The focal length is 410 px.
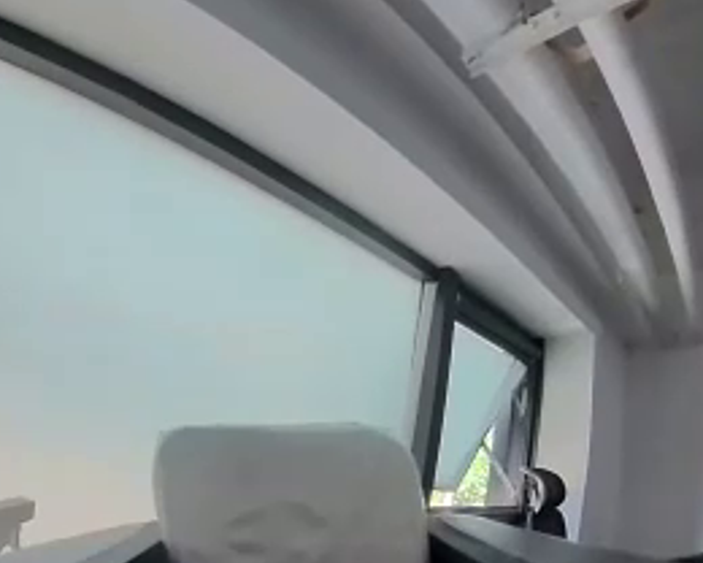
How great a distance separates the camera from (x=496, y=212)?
48.98 inches

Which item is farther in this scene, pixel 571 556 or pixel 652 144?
pixel 652 144

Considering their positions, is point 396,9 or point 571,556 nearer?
point 571,556

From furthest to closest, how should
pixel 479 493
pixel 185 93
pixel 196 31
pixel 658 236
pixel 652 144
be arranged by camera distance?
1. pixel 479 493
2. pixel 658 236
3. pixel 652 144
4. pixel 185 93
5. pixel 196 31

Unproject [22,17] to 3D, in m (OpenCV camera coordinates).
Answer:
(-0.647, -0.569, 0.605)

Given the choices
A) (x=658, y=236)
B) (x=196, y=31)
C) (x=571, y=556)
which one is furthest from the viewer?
(x=658, y=236)

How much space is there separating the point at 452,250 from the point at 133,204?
95.8 centimetres

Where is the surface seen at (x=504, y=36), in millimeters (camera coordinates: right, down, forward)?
(337, -529, 811)

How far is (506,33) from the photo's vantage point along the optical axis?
0.806m

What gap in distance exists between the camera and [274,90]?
0.799 meters

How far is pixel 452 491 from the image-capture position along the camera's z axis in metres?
1.662

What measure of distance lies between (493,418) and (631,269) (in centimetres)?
92.2

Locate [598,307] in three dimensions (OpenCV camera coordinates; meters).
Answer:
(1.278, 0.112, 1.974)

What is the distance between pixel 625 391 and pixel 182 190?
2719 millimetres

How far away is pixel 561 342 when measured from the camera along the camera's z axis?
1.893m

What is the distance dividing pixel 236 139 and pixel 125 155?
0.271 metres

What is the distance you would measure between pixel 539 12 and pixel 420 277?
899 millimetres

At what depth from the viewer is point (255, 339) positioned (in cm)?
99.4

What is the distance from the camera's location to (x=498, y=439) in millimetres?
1880

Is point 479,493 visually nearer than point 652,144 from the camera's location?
No

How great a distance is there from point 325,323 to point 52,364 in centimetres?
71.8

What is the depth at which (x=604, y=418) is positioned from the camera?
183.1 centimetres

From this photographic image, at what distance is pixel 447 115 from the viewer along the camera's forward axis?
1.101 metres
